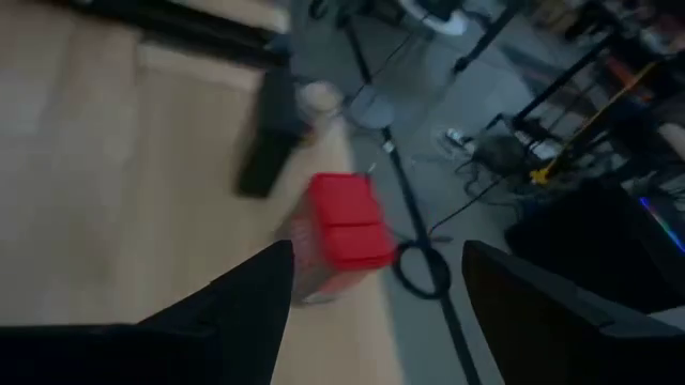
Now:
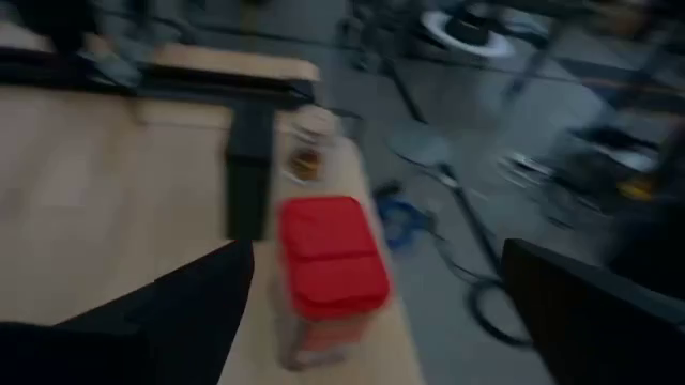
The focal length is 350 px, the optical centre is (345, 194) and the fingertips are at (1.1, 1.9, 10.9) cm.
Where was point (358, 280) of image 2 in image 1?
[369, 245]
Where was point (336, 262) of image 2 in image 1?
[353, 229]
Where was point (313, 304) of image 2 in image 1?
[338, 260]
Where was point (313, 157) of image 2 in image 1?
[309, 129]
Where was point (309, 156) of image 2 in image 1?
[307, 128]
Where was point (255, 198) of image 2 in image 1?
[274, 165]
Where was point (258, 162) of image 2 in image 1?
[288, 136]
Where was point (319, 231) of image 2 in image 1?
[340, 204]
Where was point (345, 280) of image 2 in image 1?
[360, 244]
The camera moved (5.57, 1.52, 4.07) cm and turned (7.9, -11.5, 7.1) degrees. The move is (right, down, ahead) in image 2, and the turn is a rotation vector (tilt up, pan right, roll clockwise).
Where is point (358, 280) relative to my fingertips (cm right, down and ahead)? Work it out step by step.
Match in image 1: (369, 245)
Lens distortion: small
Without the rotation = (369, 245) rotated by (-7.9, 11.5, -7.1) degrees = (453, 290)
Disparity in x = 453 − 358 = 95 px
Pixels from centre = 453 − 345 = 108 px
Depth = (focal length × move right − pixels from centre × move ahead) ÷ disparity = (350 × 5.57 − 108 × 4.07) ÷ 95 = (1949.5 − 439.56) ÷ 95 = 1509.94 ÷ 95 = 15.9 cm
Right of the camera = (x − centre x) × depth ÷ focal length = (358 − 345) × 15.9 ÷ 350 = 0.6 cm
Down from the camera = (y − centre y) × depth ÷ focal length = (280 − 194) × 15.9 ÷ 350 = 3.9 cm
Offset = (right, down, depth) − fingertips = (0.6, 3.9, 15.9) − (1.1, 1.9, 10.9) = (-0.5, 2.0, 5.0) cm
Would closing now pinch that exact spot? no
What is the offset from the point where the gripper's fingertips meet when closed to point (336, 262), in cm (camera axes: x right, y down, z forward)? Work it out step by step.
Match in image 1: (353, 229)
Lens distortion: small
Without the rotation = (353, 229) rotated by (-7.9, 11.5, -7.1) degrees = (433, 275)
Disparity in x = 433 − 336 = 97 px
Pixels from centre = 433 − 345 = 88 px
Depth = (focal length × move right − pixels from centre × move ahead) ÷ disparity = (350 × 5.57 − 88 × 4.07) ÷ 97 = (1949.5 − 358.16) ÷ 97 = 1591.34 ÷ 97 = 16.4 cm
Right of the camera = (x − centre x) × depth ÷ focal length = (336 − 345) × 16.4 ÷ 350 = -0.4 cm
Down from the camera = (y − centre y) × depth ÷ focal length = (262 − 194) × 16.4 ÷ 350 = 3.2 cm
Offset = (right, down, depth) − fingertips = (-0.4, 3.2, 16.4) − (1.1, 1.9, 10.9) = (-1.5, 1.3, 5.5) cm
Would closing now pinch that exact spot? no
